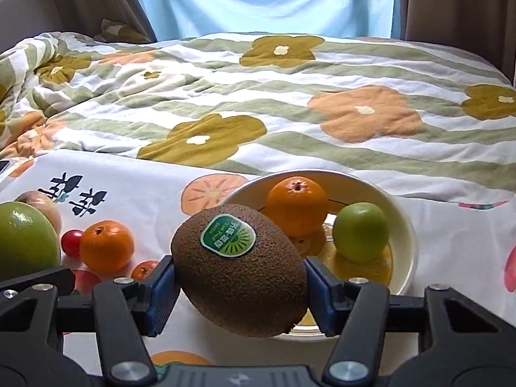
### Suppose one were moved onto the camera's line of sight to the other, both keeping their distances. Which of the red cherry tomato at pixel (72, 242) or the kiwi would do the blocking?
The kiwi

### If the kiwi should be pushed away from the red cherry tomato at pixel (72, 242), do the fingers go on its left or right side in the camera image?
Left

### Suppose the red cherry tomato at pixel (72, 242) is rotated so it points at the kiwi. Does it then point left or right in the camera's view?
Right

